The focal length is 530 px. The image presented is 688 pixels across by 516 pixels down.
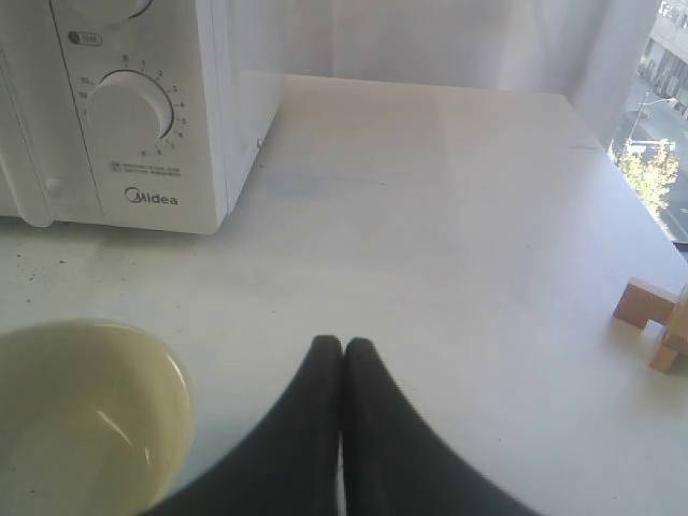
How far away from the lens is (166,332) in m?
0.330

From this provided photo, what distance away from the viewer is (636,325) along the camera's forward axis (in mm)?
348

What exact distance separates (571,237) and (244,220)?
26.5 centimetres

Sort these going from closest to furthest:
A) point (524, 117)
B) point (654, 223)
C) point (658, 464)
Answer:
1. point (658, 464)
2. point (654, 223)
3. point (524, 117)

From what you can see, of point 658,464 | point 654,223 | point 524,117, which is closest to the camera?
point 658,464

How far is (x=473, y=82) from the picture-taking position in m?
0.753

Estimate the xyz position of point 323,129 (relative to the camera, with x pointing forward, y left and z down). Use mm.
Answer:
(585, 21, -116)

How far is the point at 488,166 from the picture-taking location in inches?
20.75

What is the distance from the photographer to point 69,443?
0.873 feet

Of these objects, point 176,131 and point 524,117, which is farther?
point 524,117

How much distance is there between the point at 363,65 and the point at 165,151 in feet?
1.550

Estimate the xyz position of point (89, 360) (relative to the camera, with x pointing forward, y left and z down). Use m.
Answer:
(0.272, 0.129, 0.064)

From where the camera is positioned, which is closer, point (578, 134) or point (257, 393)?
point (257, 393)

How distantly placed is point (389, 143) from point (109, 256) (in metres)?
0.301

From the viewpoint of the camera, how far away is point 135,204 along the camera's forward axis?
373mm

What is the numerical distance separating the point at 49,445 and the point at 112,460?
0.034 meters

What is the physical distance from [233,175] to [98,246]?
0.113 meters

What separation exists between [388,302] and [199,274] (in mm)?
135

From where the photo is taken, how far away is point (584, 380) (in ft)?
1.018

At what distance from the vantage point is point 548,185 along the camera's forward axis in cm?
49.9

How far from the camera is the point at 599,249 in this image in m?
0.417

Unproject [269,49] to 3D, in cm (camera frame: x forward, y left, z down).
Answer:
(51.9, 7.1, -18.0)

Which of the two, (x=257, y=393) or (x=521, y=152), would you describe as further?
(x=521, y=152)
